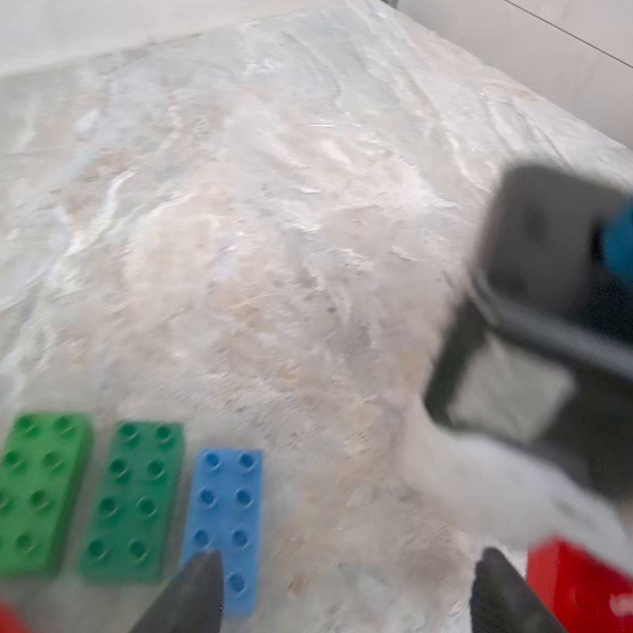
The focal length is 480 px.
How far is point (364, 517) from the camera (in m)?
0.23
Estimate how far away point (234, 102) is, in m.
0.44
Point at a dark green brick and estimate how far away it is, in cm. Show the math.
Location: (141, 473)
Edge pixels: (96, 495), (172, 509)
Span in pixels = sqrt((172 - 96)**2 + (509 - 495)**2) = 77 px
Actual span ~ 3.2 cm
Distance = focal length * actual span / span in pixels = 480 * 3.2 / 77 = 19.9 cm
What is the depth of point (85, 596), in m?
0.20
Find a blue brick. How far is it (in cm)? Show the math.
Location: (222, 512)
Edge pixels: (185, 527), (259, 532)
Span in pixels = sqrt((259 - 185)**2 + (532 - 527)**2) = 74 px
Actual span ~ 3.1 cm
Distance = focal length * actual span / span in pixels = 480 * 3.1 / 74 = 20.1 cm
